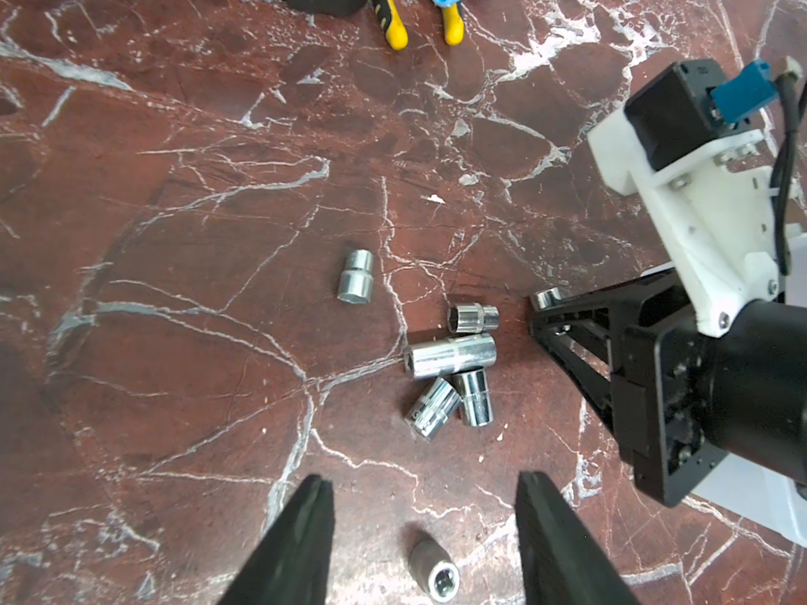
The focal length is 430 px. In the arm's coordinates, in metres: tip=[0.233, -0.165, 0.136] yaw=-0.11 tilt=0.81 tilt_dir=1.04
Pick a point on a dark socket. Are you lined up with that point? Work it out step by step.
Dark socket: pixel (435, 573)
Going straight down, the gripper lands at: (319, 424)
Offset right in the image ~ 0.050 m
Offset up in the image ~ -0.058 m
Image right, in the arm's axes = (cos(yaw), sin(yaw)) = (cos(-0.11), sin(-0.11)) = (0.994, -0.110)
Image up, in the arm's axes = (-sin(yaw), cos(yaw)) = (0.110, 0.994)
Move = offset right * image right + offset up * image up = 0.050 * (0.994, -0.110) + (-0.058) * (0.110, 0.994) = (0.043, -0.063) m
Goal = tip + move = (0.233, -0.165) + (0.043, -0.063) = (0.276, -0.228) m
Distance to move = sqrt(0.043**2 + (-0.063)**2) = 0.076 m
Lined up (within 0.02 m)? 0.076 >= 0.02, so no
